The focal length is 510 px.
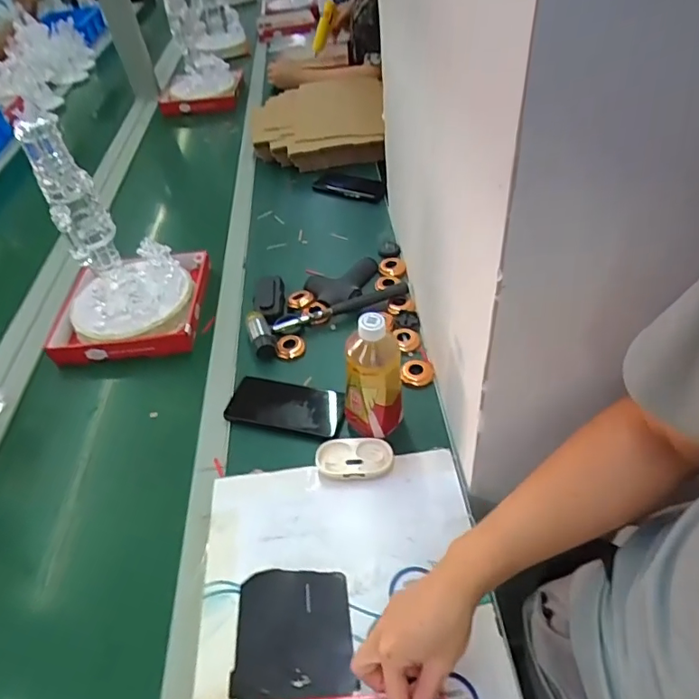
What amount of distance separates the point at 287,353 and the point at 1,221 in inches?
41.82

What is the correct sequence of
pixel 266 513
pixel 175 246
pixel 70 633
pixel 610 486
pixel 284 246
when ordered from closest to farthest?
1. pixel 610 486
2. pixel 266 513
3. pixel 70 633
4. pixel 284 246
5. pixel 175 246

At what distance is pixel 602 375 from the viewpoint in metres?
0.462

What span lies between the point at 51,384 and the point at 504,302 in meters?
0.745

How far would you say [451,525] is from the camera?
59.2 centimetres

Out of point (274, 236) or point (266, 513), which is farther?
point (274, 236)

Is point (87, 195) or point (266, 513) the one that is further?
point (87, 195)

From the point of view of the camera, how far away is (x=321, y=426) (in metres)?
0.698

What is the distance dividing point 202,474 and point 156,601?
0.862 feet

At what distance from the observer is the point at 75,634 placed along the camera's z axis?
0.726m

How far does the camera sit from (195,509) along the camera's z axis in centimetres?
63.6

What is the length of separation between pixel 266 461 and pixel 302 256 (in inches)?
18.79

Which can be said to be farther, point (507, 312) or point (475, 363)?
point (475, 363)

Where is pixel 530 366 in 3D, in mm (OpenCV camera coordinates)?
(161, 15, 457)

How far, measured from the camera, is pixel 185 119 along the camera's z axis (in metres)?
1.617

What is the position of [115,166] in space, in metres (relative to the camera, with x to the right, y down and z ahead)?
(-0.807, -0.630, 1.771)

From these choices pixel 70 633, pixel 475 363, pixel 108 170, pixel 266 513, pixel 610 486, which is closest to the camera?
pixel 610 486

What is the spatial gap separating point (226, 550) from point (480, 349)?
36.8 cm

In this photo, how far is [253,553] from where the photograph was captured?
1.940 feet

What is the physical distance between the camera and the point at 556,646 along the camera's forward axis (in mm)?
450

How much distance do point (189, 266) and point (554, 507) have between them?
2.567 feet

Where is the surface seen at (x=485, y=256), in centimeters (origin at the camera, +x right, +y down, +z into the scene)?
(12.0, -8.2, 45.4)

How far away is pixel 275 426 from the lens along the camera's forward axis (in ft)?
2.304
